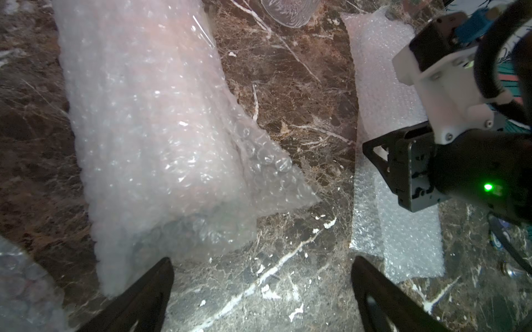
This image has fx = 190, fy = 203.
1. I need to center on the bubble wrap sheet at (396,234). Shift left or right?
Right.
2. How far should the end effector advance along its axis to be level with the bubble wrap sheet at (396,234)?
Approximately 126 mm.
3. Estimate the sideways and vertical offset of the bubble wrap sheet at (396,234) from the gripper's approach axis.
Right by 189 mm, then down by 115 mm.
